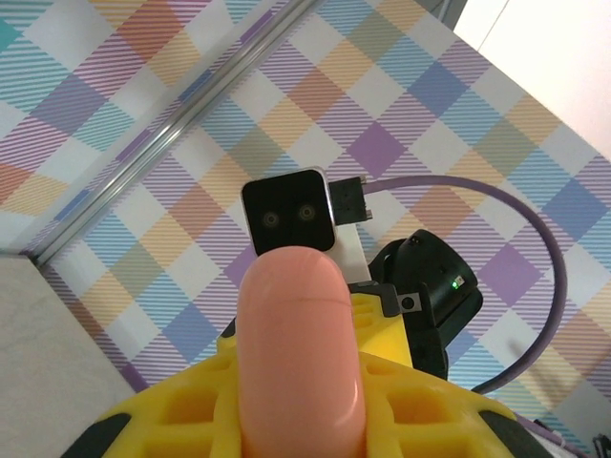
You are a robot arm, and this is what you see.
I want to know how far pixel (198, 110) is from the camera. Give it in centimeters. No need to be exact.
79 centimeters
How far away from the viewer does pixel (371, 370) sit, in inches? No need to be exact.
3 inches
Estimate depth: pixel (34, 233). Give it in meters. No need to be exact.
0.75 meters
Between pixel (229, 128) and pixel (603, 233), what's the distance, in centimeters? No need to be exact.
77 centimeters
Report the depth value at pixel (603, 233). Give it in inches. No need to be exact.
28 inches
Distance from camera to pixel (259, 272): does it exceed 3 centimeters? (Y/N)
Y
